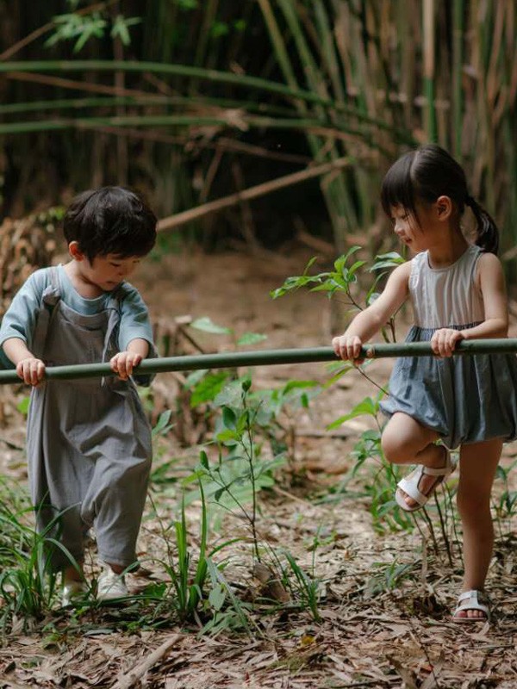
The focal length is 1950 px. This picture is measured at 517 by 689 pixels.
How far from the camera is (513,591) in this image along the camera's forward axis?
4.32 meters

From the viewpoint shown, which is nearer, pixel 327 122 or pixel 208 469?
pixel 208 469

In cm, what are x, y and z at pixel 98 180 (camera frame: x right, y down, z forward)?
(-103, -105, 1254)

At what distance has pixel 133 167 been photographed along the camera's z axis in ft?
41.8

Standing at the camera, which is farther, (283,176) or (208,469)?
(283,176)

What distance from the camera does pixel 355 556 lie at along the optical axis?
15.9ft

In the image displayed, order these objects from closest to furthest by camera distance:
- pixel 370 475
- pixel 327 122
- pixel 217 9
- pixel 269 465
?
pixel 269 465
pixel 370 475
pixel 327 122
pixel 217 9

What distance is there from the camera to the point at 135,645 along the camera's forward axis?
387cm

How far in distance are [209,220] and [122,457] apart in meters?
8.35

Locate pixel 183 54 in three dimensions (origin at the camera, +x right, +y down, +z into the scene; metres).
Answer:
(-0.47, -1.83, 12.33)

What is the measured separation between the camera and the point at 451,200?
3.98 metres

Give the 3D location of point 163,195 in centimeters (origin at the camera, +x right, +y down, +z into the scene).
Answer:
(-61, -95, 1245)

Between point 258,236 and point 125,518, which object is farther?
point 258,236

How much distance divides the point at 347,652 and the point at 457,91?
5393 millimetres

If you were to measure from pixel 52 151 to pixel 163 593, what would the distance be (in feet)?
29.4

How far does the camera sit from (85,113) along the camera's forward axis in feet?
41.8

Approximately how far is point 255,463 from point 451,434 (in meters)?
1.61

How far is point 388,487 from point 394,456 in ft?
4.38

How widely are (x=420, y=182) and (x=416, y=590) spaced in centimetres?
94

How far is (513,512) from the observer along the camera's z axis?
15.3 feet

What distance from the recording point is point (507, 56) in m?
9.01

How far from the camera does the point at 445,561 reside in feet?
15.2

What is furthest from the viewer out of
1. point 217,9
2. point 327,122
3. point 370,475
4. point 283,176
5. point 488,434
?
point 283,176
